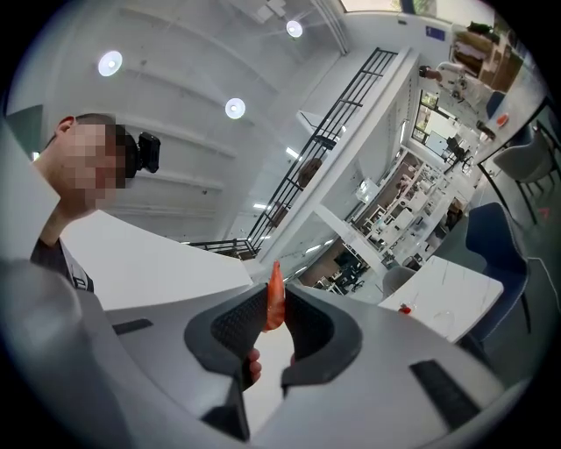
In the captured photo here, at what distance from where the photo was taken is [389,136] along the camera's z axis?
3.16m

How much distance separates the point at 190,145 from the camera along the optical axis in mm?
3351

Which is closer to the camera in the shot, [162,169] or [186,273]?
[186,273]

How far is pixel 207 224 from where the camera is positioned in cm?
572.8

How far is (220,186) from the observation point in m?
4.91

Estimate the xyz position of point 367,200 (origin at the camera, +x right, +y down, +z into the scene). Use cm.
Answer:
(183.6, -44.7, 242.2)

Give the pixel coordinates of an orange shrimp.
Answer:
(273,296)

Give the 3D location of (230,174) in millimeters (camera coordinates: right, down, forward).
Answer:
(-1884, -1823, 4804)

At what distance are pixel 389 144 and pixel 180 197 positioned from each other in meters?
7.95

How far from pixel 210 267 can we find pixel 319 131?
4231 mm

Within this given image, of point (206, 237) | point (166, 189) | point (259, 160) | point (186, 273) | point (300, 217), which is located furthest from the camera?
point (206, 237)

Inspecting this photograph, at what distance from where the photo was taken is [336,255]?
685.7cm

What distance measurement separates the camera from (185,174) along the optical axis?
12.576 feet

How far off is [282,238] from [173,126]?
4543mm

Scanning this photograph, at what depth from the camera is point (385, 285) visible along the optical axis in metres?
1.00

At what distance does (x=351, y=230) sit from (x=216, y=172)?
4679mm

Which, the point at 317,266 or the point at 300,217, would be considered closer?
the point at 300,217

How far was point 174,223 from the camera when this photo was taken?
4746mm
